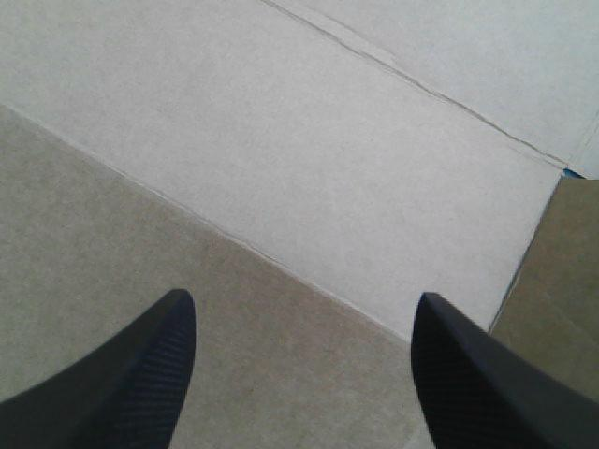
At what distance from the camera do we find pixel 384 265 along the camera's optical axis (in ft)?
0.720

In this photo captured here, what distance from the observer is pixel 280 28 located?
0.214 metres

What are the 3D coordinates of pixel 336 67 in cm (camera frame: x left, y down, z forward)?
(-1.7, -6.2, 21.4)

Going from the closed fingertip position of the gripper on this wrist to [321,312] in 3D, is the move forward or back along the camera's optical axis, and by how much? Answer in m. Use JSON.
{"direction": "forward", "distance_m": 0.100}

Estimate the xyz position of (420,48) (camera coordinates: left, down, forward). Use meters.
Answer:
(-0.055, -0.070, 0.211)

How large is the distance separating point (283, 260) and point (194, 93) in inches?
3.55

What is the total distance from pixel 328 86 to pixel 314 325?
114 millimetres

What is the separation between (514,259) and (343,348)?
0.090 meters

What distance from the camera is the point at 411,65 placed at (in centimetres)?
21.2

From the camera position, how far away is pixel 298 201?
8.64 inches

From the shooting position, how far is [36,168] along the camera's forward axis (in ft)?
0.743

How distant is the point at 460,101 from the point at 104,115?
6.55 inches

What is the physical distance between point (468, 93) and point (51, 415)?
19.9 cm

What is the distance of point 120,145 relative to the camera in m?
0.223

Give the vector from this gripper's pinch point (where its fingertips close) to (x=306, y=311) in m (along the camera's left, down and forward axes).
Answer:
(-0.002, 0.020, 0.100)

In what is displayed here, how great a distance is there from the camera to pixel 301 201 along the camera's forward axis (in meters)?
0.219

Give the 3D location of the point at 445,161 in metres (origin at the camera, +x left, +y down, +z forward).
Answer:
(-0.067, -0.019, 0.213)

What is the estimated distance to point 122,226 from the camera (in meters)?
0.226

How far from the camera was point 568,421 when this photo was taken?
0.066m

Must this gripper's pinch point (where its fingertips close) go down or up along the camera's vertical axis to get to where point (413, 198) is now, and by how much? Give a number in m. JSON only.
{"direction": "up", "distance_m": 0.034}

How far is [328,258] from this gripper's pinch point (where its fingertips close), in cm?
9.9

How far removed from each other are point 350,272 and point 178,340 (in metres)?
0.126
